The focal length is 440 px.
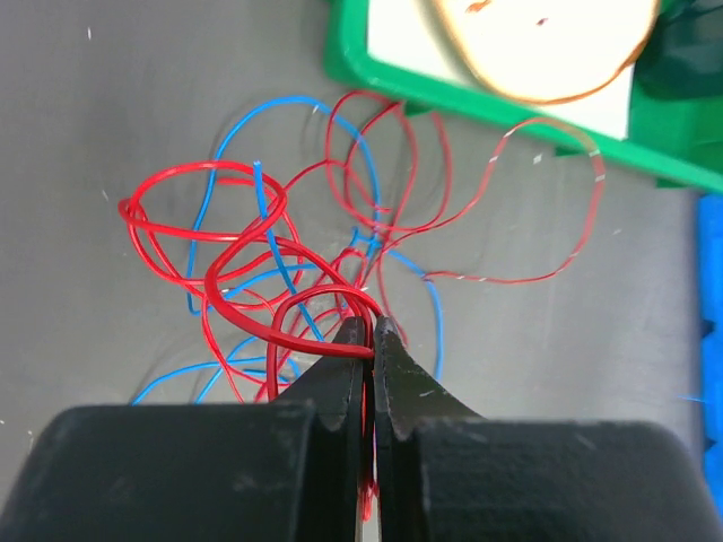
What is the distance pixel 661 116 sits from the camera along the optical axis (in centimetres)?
36.4

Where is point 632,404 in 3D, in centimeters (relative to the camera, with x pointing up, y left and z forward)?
(-12.9, -25.6, 42.3)

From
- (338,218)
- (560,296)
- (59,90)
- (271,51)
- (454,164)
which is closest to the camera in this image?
(59,90)

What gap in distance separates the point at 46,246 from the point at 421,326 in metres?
0.210

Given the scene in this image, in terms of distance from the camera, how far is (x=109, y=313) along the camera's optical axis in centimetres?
20.9

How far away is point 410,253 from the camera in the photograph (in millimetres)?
279

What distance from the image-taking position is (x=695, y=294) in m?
0.439

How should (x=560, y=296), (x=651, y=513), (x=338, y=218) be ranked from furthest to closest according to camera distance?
1. (x=560, y=296)
2. (x=338, y=218)
3. (x=651, y=513)

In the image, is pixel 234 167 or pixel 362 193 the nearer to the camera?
pixel 234 167

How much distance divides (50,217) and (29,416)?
3.65 inches

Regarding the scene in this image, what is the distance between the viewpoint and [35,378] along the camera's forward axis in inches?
7.87

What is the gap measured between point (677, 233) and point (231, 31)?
413 mm

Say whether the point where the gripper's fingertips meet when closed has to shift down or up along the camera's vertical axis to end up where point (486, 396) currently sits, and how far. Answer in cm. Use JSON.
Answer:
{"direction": "down", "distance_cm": 7.5}

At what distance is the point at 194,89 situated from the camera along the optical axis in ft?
0.684

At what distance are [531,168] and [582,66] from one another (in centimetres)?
7.0

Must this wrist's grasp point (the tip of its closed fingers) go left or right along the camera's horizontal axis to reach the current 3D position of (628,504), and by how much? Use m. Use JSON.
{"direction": "right", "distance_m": 0.017}

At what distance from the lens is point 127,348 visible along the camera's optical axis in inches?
8.47

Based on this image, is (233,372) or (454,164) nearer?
(233,372)

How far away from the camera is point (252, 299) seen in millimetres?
239

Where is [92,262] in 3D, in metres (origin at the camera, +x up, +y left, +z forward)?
(0.004, 0.127, 0.202)

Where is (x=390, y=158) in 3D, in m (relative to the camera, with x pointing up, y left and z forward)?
(0.067, -0.014, 0.261)

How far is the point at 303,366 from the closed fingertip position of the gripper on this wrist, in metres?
0.121

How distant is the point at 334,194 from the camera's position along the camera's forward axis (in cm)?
25.0

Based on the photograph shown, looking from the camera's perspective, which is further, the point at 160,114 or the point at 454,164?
the point at 454,164

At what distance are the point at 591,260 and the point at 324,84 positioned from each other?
0.257m

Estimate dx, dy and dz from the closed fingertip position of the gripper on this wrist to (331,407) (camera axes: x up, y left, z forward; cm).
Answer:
(-0.4, 0.7, -7.3)

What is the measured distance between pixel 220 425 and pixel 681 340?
0.530 meters
